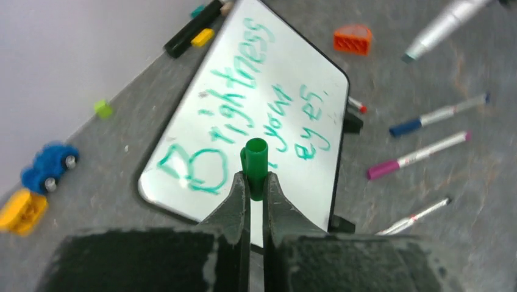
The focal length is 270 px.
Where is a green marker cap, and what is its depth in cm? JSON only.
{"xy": [255, 159], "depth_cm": 12.7}
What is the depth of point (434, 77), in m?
0.408
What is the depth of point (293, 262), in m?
0.034
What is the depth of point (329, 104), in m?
0.367
